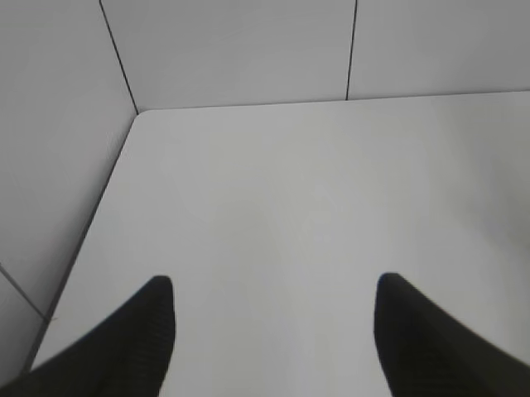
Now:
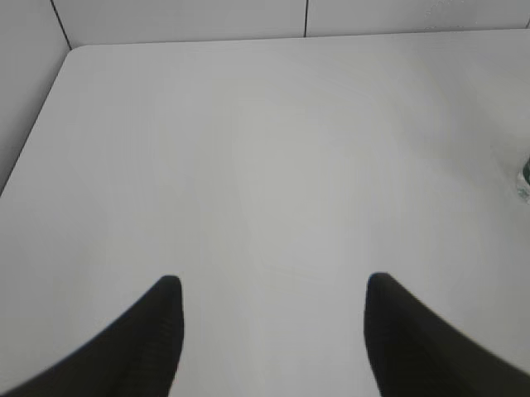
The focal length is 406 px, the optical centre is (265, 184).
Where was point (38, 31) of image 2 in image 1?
[113, 100]
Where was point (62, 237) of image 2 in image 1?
[131, 287]
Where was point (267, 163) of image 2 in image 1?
[312, 222]
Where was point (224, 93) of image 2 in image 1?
[272, 154]
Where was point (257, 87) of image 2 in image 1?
[303, 148]
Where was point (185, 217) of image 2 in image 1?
[237, 271]
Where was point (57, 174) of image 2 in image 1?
[127, 228]
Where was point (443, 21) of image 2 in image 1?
[480, 85]
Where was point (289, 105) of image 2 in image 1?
[332, 166]
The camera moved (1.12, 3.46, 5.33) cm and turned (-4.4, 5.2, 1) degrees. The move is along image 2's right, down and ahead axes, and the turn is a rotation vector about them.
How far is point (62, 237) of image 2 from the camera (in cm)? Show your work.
In image 1: (131, 287)
Lens distortion: small
With the camera's turn undone = (131, 287) rotated by (4.4, -5.2, -1) degrees = (93, 260)
Shift in x = 93 - 62 = 31 px
Pixels from centre = 93 - 265 = -172 px
Depth = (focal length * move right - pixels from centre * move ahead) / shift = (406 * 1.12 - (-172) * 5.33) / 31 = (454.72 - (-916.76)) / 31 = 1371.48 / 31 = 44.2 cm
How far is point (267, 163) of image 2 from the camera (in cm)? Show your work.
In image 1: (312, 222)
Lens distortion: small
With the camera's turn undone = (312, 222) rotated by (4.4, -5.2, -1) degrees = (275, 190)
Shift in y = 190 - 163 = 27 px
Pixels from centre = 190 - 184 = 6 px
Depth = (focal length * move down - pixels from centre * move ahead) / shift = (406 * 3.46 - 6 * 5.33) / 27 = (1404.76 - 31.98) / 27 = 1372.78 / 27 = 50.8 cm
